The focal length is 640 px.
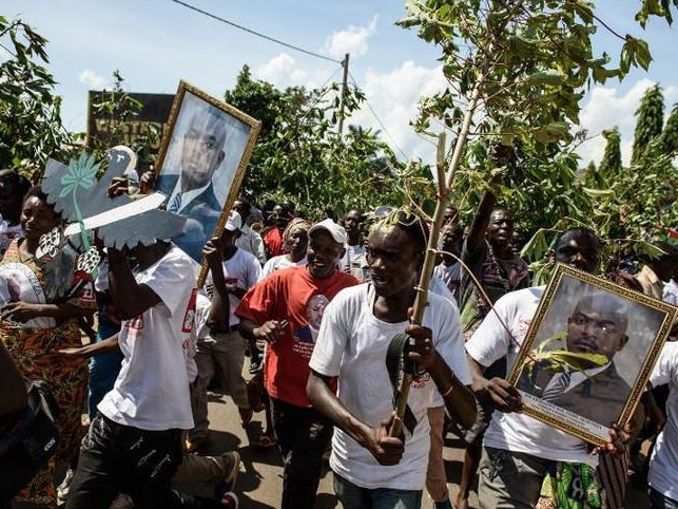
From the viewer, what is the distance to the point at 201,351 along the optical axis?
202 inches

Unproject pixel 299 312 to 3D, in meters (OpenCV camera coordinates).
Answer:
(-0.23, 0.33, 3.72)

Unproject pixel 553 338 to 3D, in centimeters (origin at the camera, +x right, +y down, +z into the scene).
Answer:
(93, 36, 280)

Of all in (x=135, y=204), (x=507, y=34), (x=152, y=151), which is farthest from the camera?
(x=152, y=151)

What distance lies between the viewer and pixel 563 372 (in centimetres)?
282

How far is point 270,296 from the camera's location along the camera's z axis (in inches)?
149

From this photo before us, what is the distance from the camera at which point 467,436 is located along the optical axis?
438 cm

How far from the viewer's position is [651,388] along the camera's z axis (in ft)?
10.4

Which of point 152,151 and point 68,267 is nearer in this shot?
point 68,267

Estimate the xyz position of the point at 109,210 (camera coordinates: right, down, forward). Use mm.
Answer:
(-901, -171, 2514)

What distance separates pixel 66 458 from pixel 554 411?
2971 mm

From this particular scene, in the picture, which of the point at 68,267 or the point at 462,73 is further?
the point at 68,267

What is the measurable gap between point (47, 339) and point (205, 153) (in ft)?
4.61

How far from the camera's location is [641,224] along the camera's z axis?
5.98 m

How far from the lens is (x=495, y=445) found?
120 inches

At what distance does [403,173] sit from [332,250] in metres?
1.72

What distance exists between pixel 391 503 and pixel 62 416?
2255 mm

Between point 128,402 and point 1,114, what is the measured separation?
239 centimetres

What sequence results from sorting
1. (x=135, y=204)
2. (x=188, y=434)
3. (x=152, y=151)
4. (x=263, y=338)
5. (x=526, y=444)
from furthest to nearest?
(x=152, y=151) → (x=188, y=434) → (x=263, y=338) → (x=526, y=444) → (x=135, y=204)

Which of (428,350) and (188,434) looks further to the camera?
(188,434)

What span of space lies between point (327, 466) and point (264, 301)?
1893 mm

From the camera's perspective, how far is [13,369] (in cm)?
187

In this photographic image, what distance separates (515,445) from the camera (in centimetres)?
296
